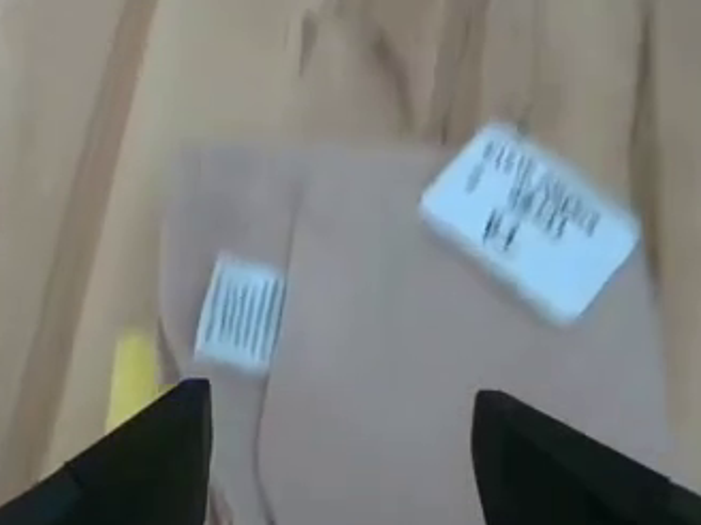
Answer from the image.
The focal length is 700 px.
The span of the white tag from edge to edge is 0.050 m.
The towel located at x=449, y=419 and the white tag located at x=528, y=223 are 0.056 m apart.
